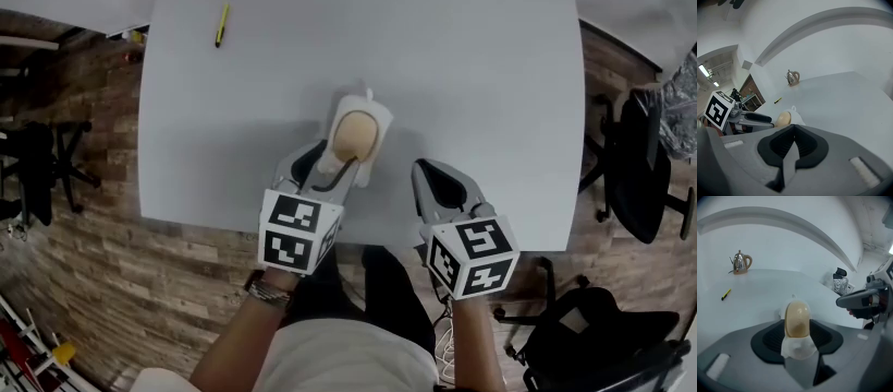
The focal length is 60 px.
From where the picture was taken, the soap at (781, 118) is about 0.18 m away.
Relative to the camera, the point at (774, 81) sits at a depth of 1.22 m.
The distance from the camera to the point at (804, 95) comes out to 0.44 m.
Relative to the camera, the point at (797, 45) sits at a depth of 0.62 m.
The extra depth of the point at (781, 67) over the point at (838, 110) is 0.72 m.
